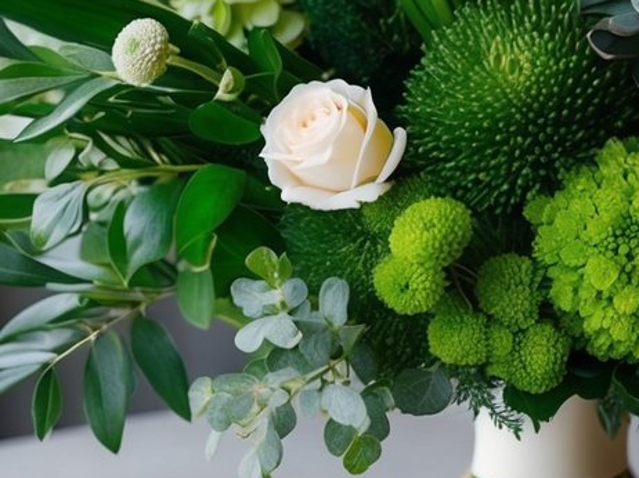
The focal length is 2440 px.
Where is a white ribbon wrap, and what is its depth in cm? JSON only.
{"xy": [551, 451], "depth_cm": 87.5}
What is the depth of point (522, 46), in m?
0.769
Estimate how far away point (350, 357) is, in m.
0.766
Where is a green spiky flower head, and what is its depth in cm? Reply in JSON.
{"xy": [509, 98], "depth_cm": 76.4}
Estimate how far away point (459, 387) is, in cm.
78.1
